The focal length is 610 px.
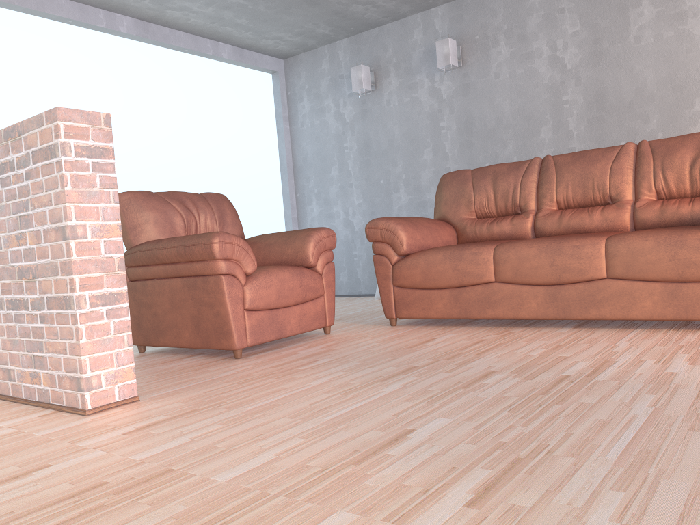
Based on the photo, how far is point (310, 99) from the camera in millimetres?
6083

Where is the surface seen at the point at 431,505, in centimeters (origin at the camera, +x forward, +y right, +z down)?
(115, 16, 46)

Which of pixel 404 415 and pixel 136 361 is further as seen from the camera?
pixel 136 361

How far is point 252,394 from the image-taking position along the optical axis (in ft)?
7.14

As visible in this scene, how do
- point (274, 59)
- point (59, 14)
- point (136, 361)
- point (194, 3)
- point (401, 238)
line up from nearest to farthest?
point (136, 361), point (401, 238), point (59, 14), point (194, 3), point (274, 59)

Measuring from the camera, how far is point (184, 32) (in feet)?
17.3

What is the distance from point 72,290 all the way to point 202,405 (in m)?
0.60

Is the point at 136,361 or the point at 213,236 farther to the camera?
the point at 136,361

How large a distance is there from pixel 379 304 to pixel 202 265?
7.51ft

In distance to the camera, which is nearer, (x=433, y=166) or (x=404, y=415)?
(x=404, y=415)

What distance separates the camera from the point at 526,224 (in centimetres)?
368

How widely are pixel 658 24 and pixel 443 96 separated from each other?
66.5 inches

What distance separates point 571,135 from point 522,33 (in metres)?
0.90

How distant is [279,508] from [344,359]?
150 centimetres

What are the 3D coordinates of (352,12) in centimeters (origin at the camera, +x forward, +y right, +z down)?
(515, 2, -212)

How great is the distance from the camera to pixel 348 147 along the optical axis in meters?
5.85

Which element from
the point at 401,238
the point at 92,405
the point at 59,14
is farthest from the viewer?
the point at 59,14

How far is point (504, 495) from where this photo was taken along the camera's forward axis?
116cm

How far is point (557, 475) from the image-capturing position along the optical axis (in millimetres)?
1241

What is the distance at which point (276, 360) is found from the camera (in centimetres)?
282

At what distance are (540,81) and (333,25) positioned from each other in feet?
6.26

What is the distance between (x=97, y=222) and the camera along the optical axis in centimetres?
214

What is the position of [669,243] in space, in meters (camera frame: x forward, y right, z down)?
(2.67, 1.41, -0.08)
